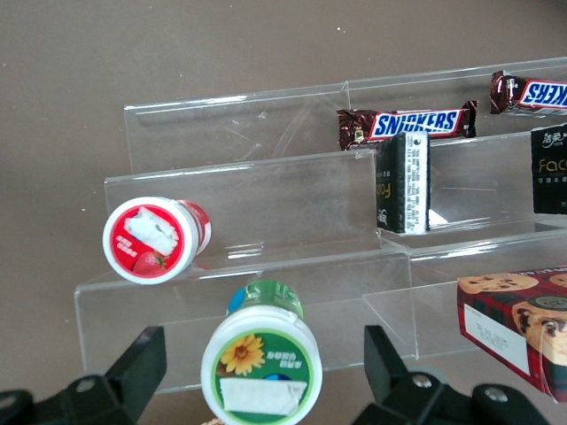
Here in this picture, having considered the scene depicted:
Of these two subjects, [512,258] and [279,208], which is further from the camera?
[279,208]

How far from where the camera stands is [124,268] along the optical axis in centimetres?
20.7

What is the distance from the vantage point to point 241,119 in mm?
377

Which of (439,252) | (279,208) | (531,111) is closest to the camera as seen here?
(439,252)

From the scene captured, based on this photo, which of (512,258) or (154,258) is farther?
(512,258)

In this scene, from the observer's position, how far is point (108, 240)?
20.6cm

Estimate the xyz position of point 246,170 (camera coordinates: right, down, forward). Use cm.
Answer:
(-3.5, -3.7, 29.4)

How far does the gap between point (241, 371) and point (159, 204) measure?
0.368ft

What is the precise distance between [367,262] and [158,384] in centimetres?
15.6

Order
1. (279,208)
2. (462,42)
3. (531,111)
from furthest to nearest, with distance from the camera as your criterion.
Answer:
(462,42) → (531,111) → (279,208)

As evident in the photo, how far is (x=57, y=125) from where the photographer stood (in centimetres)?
36.7

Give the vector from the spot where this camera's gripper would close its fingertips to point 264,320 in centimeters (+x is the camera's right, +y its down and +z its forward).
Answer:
(-0.1, -0.5, -0.4)

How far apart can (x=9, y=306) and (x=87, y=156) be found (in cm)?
18.5

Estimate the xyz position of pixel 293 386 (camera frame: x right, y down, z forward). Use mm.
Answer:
(3, 77, 150)

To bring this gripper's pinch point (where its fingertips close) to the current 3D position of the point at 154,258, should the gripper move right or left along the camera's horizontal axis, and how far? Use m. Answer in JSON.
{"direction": "left", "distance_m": 0.072}

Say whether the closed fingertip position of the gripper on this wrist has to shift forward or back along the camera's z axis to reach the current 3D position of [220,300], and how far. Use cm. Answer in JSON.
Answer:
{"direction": "forward", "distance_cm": 8.0}

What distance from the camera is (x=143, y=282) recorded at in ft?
0.69

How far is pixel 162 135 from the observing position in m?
0.37

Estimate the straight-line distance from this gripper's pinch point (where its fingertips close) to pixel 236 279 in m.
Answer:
0.09

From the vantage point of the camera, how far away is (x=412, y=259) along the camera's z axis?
24.2cm

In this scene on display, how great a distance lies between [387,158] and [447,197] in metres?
0.15

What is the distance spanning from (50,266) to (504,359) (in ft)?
1.39

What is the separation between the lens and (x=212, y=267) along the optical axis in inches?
9.67

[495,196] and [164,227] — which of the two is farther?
[495,196]

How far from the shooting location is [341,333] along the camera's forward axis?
0.24 metres

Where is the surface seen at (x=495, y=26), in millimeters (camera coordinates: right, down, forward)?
(240, -216, 390)

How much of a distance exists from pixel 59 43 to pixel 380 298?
0.41m
